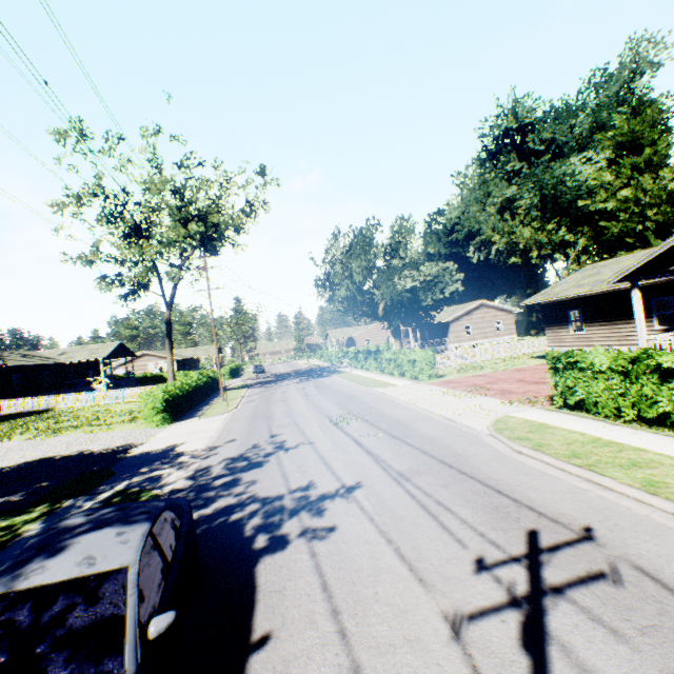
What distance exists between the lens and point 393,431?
12.3m

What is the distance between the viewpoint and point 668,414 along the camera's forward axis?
8875mm

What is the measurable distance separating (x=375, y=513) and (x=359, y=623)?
2613mm

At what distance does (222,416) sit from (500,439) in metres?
15.7

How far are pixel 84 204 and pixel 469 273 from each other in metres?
69.9

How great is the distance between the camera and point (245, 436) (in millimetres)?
14477

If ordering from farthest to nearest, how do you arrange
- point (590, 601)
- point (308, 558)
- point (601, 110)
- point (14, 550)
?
1. point (601, 110)
2. point (14, 550)
3. point (308, 558)
4. point (590, 601)

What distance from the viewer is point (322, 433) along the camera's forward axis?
43.7ft

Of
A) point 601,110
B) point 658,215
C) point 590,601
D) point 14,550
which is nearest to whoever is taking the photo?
point 590,601

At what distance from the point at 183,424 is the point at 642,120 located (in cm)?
5511

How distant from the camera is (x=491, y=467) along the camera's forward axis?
8.18 m

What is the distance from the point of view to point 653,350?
388 inches

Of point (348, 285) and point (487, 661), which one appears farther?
point (348, 285)

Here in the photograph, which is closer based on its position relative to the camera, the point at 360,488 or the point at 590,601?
the point at 590,601

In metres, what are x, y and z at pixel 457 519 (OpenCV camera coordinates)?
(2.19, 3.32, 6.12)

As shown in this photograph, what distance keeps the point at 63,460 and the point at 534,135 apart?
64248mm

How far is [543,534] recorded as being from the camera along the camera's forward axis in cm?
539

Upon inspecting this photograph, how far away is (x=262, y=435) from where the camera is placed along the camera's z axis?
14.3m

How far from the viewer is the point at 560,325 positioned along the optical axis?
23.0 m

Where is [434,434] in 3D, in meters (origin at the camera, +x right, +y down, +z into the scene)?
(3.25, 3.25, 11.23)

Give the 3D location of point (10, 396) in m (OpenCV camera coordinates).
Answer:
(-33.35, 6.07, 34.38)

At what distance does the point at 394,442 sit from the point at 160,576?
320 inches

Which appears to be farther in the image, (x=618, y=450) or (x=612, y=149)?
(x=612, y=149)
